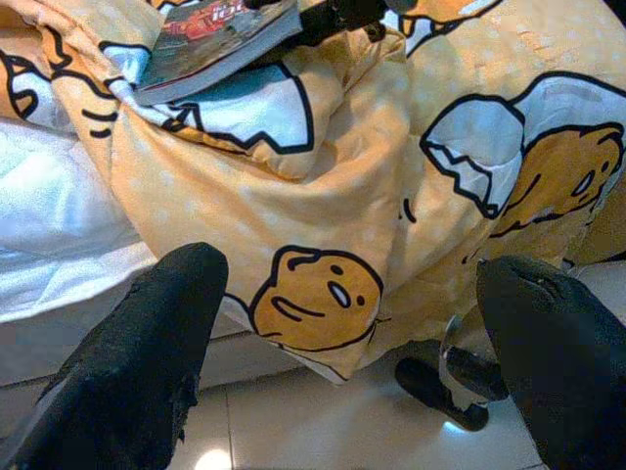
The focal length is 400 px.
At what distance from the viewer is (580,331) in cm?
6.9

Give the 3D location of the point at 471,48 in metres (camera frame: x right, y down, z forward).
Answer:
(0.141, -0.171, 0.360)

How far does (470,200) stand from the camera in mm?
394

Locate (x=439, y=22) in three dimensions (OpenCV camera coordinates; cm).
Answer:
(11.7, -20.3, 37.6)

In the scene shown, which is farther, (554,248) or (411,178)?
(554,248)

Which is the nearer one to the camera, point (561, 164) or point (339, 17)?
point (339, 17)

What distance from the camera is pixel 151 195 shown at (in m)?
0.309

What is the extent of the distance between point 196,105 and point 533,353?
0.282 metres

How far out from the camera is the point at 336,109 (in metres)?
0.331

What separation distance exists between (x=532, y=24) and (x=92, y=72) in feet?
1.260

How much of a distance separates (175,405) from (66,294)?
37.7cm

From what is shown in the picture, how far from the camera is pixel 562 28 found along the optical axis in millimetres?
368

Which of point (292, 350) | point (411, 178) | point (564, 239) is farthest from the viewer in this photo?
point (564, 239)

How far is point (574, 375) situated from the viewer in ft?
0.224

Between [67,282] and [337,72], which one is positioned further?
[67,282]

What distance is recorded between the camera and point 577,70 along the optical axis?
1.197 feet

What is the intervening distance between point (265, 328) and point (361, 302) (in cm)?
10.1

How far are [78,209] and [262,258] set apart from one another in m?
0.167

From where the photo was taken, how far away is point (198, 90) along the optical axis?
0.300 metres

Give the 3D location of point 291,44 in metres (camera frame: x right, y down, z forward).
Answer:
(-0.018, -0.150, 0.312)

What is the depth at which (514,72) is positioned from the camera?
0.358m

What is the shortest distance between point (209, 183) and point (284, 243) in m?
0.077

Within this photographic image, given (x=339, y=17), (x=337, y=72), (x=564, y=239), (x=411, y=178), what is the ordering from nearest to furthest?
1. (x=339, y=17)
2. (x=337, y=72)
3. (x=411, y=178)
4. (x=564, y=239)
